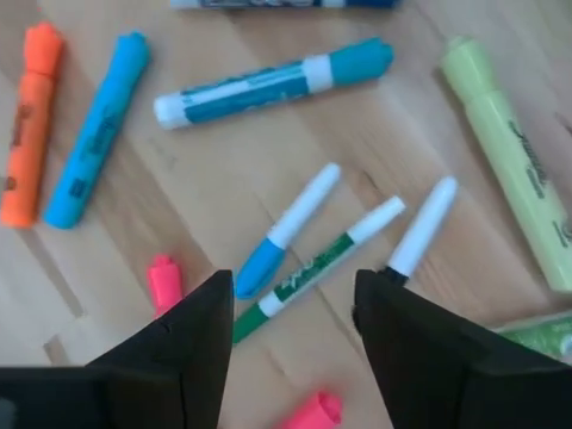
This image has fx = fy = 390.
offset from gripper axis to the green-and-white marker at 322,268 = 22 millimetres to the right, 38 millimetres down
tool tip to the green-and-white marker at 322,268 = 90 millimetres
